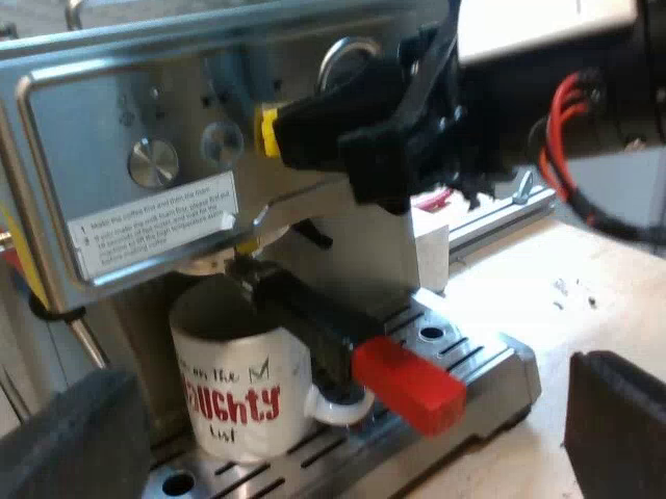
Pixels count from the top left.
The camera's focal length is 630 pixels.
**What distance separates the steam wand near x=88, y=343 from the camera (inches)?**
14.7

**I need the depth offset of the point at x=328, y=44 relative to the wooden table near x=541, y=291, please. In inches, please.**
-14.5

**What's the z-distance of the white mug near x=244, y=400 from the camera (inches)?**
14.6

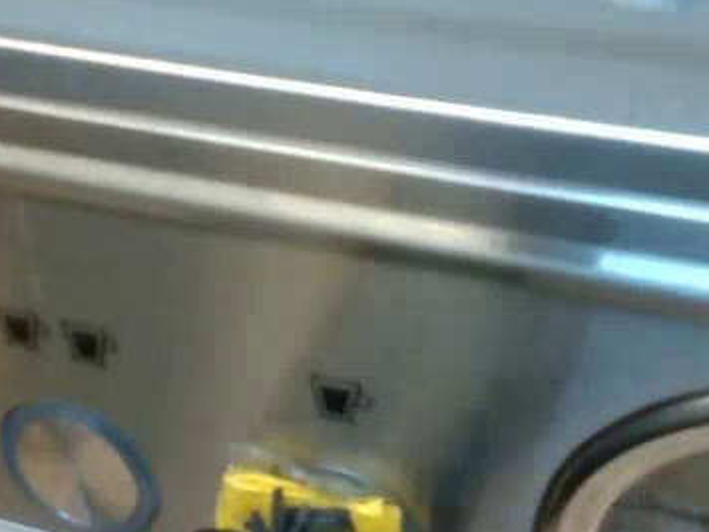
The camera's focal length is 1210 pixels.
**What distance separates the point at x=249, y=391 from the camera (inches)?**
4.8

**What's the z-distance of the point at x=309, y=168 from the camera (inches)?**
4.0

